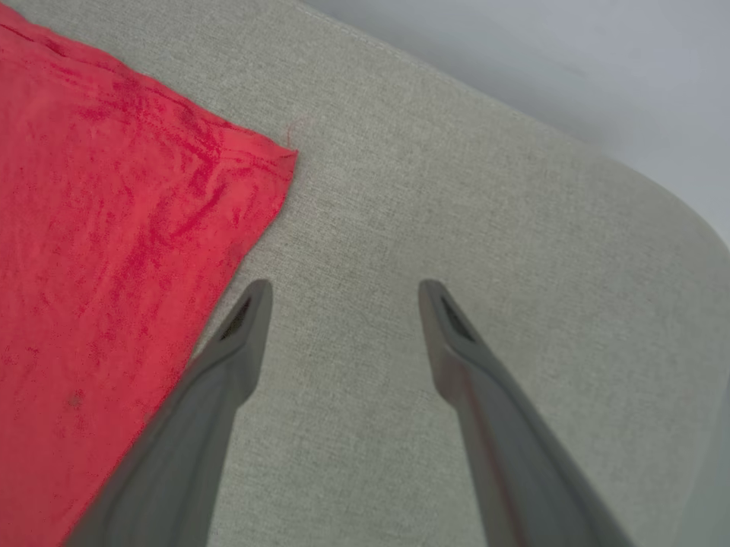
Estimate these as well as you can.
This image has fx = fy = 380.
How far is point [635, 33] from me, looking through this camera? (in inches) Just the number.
12.2
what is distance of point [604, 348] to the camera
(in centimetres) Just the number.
25.2
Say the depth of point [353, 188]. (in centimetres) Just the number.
21.8
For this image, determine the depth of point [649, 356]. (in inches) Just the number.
10.3
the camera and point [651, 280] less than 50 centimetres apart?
Yes.
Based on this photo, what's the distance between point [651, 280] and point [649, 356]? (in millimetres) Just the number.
53
